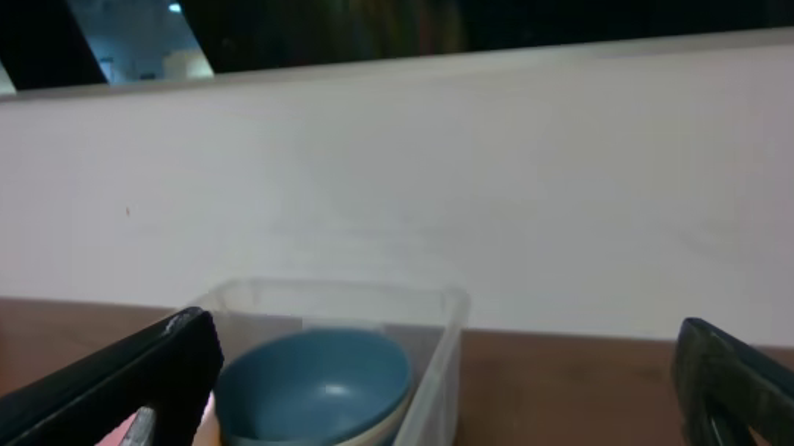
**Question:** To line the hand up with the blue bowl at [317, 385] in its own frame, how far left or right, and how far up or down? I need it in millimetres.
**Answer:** left: 114, then down: 284

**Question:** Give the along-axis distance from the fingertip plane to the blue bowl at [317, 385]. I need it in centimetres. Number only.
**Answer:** 24.8

